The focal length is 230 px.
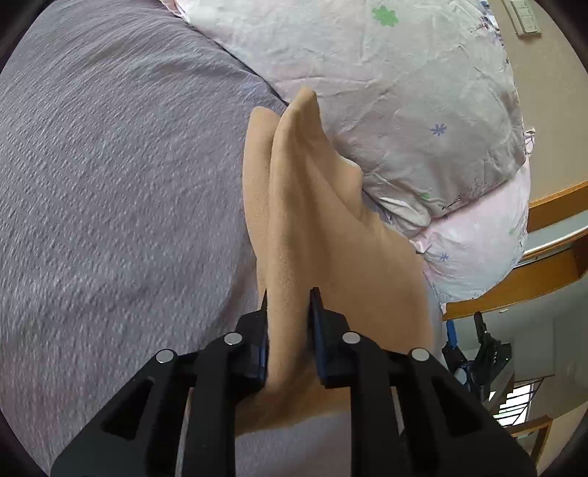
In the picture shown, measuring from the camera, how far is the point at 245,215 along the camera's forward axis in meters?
0.151

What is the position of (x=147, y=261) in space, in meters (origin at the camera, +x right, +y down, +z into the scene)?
(-0.071, 0.012, 0.097)

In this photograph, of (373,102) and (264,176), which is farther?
(373,102)

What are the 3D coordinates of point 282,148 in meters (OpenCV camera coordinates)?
(-0.005, -0.056, 0.135)

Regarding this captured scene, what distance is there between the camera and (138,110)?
0.315ft

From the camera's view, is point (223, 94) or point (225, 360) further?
point (223, 94)

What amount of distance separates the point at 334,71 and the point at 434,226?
39.1 cm

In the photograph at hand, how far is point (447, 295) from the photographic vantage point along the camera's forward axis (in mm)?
574

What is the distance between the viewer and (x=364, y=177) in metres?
0.275

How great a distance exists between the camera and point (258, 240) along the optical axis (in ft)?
0.476

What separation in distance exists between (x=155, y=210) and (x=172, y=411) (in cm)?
9.5

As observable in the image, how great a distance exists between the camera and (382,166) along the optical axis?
0.254 m

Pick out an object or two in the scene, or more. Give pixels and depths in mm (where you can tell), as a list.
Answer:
- grey-lilac bedspread [110,183]
- tan garment [308,219]: 145 mm
- switch plate [523,16]
- floral pillow [404,109]: 185 mm

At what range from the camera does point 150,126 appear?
101mm

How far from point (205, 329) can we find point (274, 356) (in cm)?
5.3

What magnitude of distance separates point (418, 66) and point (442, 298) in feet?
2.237

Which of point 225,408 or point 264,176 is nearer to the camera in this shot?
point 225,408

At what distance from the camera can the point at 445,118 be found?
187mm
